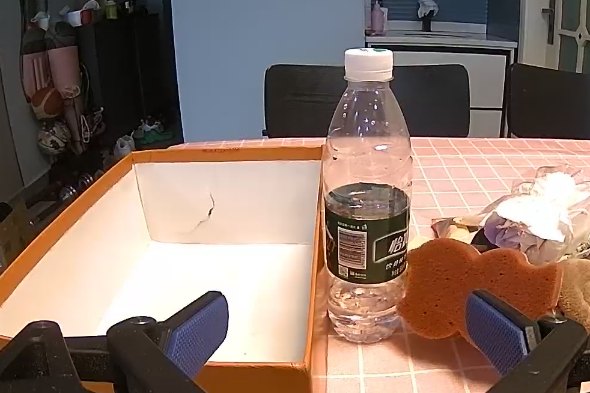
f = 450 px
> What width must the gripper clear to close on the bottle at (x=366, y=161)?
Approximately 0.061m
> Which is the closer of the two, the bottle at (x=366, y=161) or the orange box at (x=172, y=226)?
The bottle
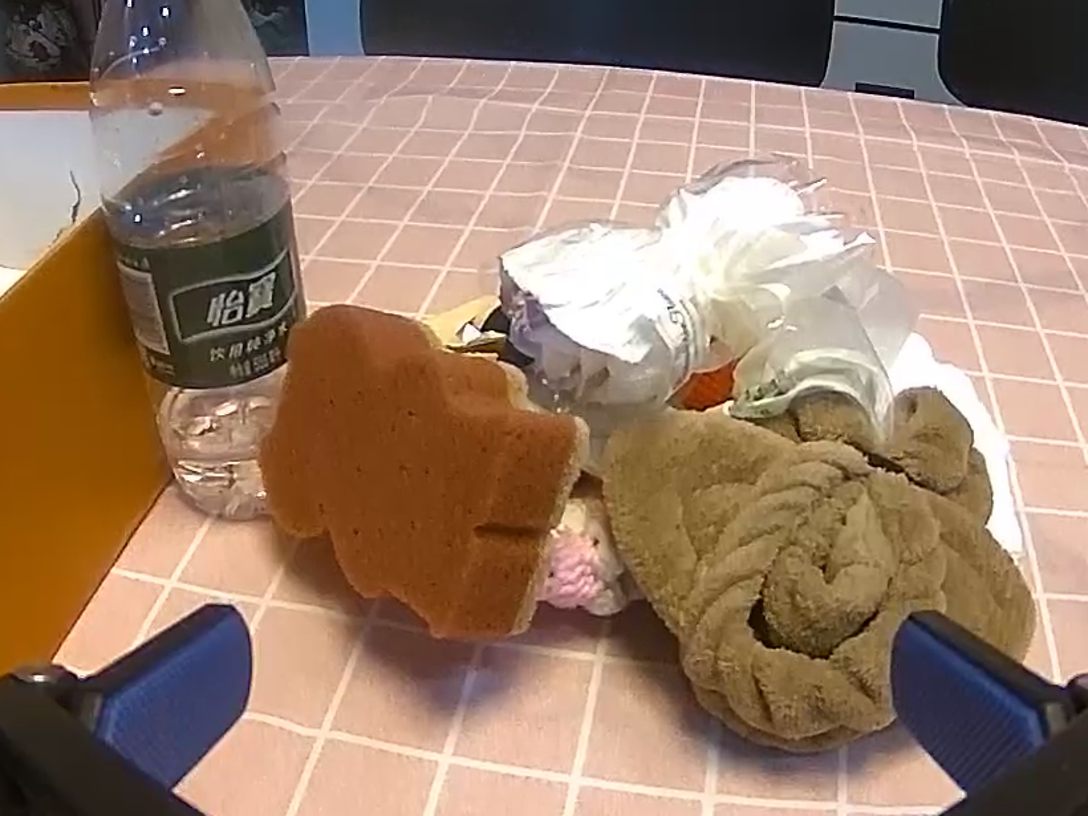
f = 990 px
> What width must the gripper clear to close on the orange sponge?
Approximately 0.075m
